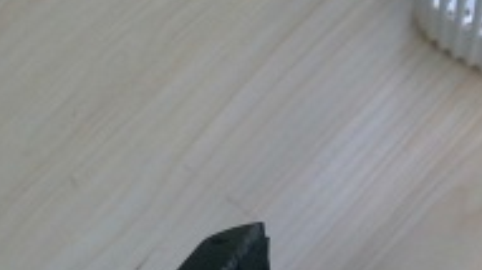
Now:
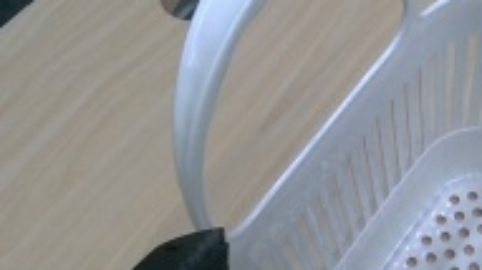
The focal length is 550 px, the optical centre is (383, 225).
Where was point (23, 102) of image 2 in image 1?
out of view
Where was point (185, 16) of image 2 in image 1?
out of view
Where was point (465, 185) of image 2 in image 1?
out of view
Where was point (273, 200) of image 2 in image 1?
out of view
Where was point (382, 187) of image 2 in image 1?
out of view
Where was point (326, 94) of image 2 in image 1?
out of view
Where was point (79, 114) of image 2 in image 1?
out of view
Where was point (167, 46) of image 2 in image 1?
out of view
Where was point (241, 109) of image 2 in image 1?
out of view
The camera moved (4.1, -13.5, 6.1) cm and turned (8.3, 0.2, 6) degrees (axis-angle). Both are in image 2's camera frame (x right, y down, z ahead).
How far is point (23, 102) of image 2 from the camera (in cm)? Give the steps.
Same point in image 1: out of view, so can't triangulate
Estimated depth ≈ 29.3 cm
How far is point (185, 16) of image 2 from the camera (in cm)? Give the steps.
Same point in image 1: out of view, so can't triangulate
Estimated depth ≈ 32.1 cm
